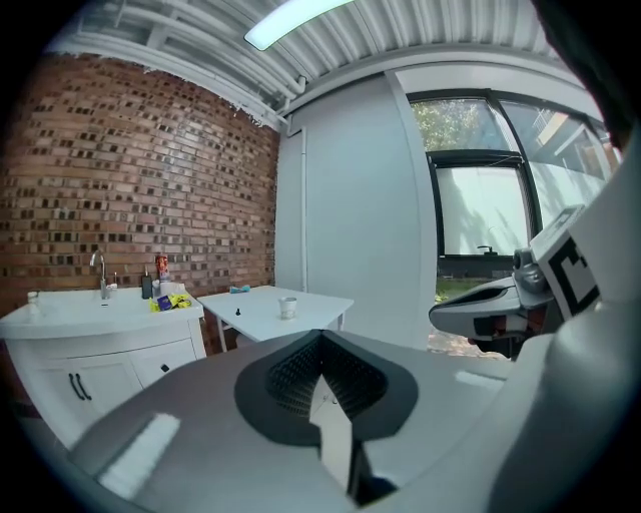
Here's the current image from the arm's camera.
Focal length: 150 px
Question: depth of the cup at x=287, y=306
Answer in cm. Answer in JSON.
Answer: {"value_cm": 57.3}

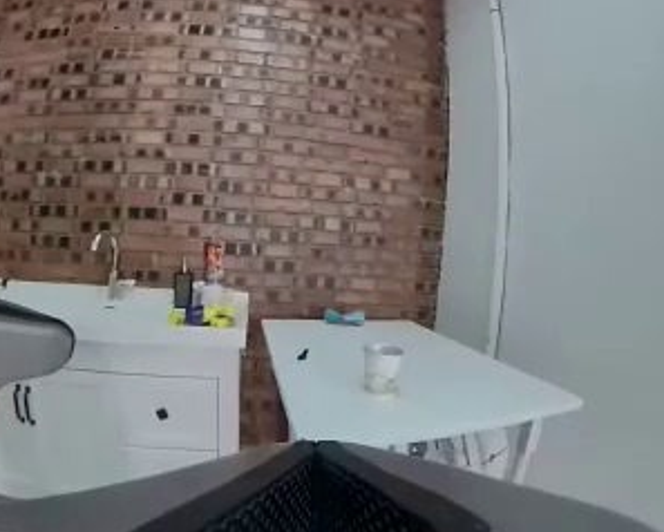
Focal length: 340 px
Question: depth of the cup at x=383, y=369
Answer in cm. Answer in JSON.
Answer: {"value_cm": 58.3}

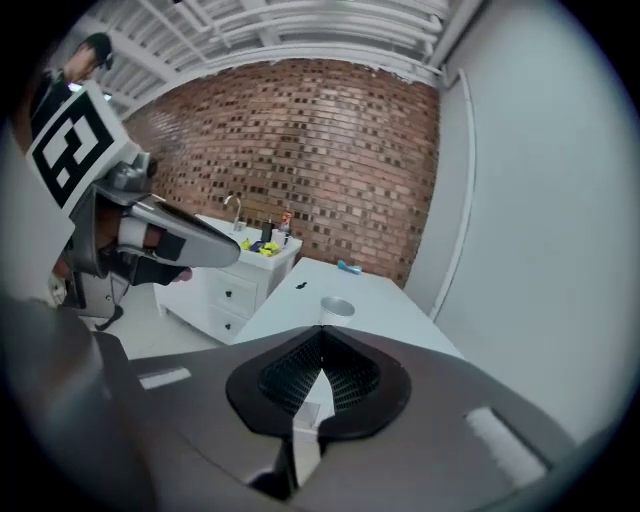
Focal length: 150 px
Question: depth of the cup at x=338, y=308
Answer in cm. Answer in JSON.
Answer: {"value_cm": 32.1}

